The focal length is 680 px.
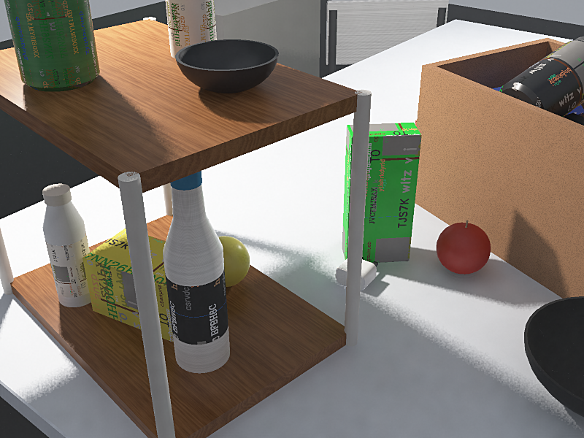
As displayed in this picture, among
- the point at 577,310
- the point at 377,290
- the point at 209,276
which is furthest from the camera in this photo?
the point at 377,290

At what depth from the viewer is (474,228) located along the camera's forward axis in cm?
88.7

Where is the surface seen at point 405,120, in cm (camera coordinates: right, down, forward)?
(22.8, -19.9, 136.4)

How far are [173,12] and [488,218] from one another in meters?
0.507

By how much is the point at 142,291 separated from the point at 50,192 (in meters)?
0.288

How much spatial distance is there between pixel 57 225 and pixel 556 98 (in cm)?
64.1

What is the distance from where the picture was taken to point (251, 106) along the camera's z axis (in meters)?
0.607

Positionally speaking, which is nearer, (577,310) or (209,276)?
(209,276)

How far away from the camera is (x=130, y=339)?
774mm

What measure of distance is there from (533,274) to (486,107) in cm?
22.7

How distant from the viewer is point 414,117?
1.374 metres

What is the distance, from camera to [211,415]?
675mm

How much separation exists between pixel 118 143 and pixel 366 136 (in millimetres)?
238

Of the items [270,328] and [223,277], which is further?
[270,328]

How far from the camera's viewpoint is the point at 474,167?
0.936 m

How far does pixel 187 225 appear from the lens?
64.8 cm

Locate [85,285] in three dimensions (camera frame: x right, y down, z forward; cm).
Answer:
(-24.9, 7.9, 81.6)

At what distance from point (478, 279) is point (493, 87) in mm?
330

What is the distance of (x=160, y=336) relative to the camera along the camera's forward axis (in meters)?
0.566

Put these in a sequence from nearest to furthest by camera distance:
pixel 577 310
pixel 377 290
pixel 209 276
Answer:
pixel 209 276 < pixel 577 310 < pixel 377 290

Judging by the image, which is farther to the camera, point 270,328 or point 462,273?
point 462,273

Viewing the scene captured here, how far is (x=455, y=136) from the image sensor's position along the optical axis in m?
0.952

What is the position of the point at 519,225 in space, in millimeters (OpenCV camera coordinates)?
(299, 9, 892)
